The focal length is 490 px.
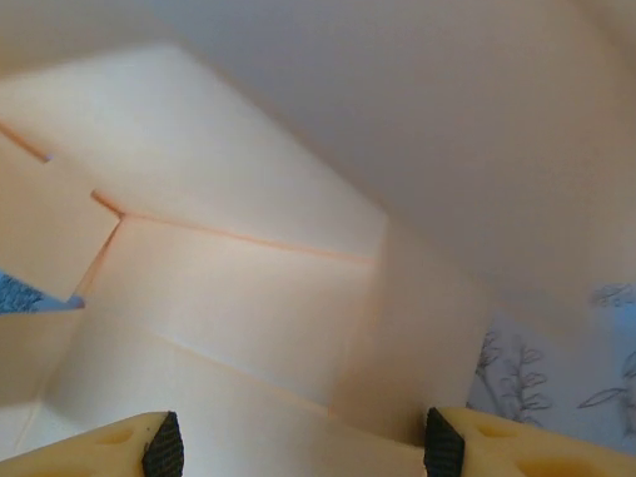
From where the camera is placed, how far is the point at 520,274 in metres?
0.124

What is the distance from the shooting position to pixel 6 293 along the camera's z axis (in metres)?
0.207

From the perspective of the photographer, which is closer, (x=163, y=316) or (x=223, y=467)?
(x=223, y=467)

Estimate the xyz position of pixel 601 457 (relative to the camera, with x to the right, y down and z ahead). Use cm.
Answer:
(4.0, 3.1, 7.0)

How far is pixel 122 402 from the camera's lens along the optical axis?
0.159 meters

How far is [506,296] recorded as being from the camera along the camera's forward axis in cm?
12.4

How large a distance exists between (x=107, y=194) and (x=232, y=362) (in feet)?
0.261

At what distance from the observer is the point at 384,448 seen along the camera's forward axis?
118mm

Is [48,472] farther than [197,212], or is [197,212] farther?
[197,212]

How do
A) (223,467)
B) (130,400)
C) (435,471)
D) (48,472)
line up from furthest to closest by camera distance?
(130,400), (223,467), (435,471), (48,472)

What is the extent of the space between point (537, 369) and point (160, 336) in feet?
0.377

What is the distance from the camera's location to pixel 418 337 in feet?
0.402

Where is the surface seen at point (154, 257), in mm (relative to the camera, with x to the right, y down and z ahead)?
(-60, 7, 177)

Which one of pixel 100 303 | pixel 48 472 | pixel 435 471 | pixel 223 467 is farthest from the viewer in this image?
pixel 100 303

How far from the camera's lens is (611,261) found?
11.7 cm

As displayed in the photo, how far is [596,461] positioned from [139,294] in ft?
0.483

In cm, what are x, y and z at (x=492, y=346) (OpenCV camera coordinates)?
(4.3, 2.6, 12.1)

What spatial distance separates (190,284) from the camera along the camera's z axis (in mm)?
165

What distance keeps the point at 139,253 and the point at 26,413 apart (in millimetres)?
69

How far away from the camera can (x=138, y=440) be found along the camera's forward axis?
0.246 ft

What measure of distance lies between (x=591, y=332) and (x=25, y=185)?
0.169 metres

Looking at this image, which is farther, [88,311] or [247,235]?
[88,311]

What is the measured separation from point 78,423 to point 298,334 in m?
0.087
